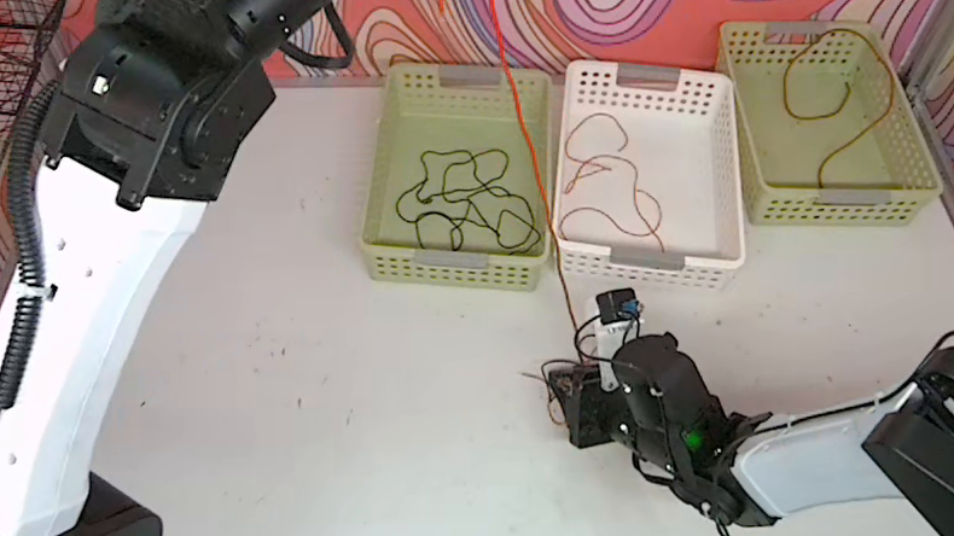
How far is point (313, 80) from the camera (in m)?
1.264
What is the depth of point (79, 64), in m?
0.403
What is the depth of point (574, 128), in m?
1.186
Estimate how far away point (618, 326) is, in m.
0.829
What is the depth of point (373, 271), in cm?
101.1
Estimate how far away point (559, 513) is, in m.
0.860
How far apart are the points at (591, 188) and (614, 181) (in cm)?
3.3
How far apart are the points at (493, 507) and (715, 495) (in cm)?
24.6
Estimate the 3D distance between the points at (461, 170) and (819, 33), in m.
0.540
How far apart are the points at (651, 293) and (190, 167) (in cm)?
71.0
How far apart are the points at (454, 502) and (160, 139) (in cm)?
60.2
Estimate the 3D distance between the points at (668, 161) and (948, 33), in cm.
43.5
